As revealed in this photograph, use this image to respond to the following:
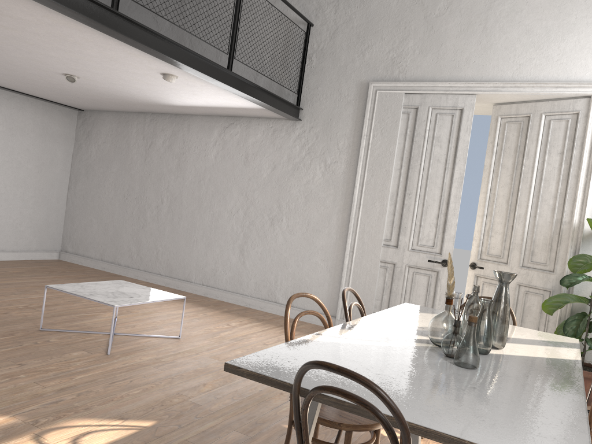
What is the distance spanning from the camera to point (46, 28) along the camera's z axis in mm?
3995

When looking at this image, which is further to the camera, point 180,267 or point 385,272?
point 180,267

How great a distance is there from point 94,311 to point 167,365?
1.73m

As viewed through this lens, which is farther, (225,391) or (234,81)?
(234,81)

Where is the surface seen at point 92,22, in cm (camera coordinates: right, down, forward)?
(-144, -145, 363)

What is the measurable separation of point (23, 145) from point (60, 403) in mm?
5762

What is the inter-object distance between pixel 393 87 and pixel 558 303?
2.87 m

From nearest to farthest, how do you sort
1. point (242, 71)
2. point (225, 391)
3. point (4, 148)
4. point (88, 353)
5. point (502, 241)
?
point (225, 391) → point (88, 353) → point (502, 241) → point (242, 71) → point (4, 148)

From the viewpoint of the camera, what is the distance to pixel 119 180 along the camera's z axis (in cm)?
786

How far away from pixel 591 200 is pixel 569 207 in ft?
0.66

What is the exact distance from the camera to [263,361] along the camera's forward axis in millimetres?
1811

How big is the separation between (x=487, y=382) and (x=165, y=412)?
6.55 feet

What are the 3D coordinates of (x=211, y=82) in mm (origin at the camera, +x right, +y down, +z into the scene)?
(-821, -1401, 5005)

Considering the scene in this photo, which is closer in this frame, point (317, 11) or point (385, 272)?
point (385, 272)

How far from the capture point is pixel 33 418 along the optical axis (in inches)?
111

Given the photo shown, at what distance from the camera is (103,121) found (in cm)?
807

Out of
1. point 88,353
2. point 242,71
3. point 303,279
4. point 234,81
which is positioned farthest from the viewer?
point 242,71

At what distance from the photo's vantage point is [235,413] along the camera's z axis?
128 inches

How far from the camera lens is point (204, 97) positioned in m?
5.88

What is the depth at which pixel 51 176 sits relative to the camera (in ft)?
26.6

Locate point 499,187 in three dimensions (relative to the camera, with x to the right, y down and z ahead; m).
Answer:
(2.23, -0.43, 5.63)

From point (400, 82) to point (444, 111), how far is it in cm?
60

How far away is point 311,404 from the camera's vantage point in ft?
6.62
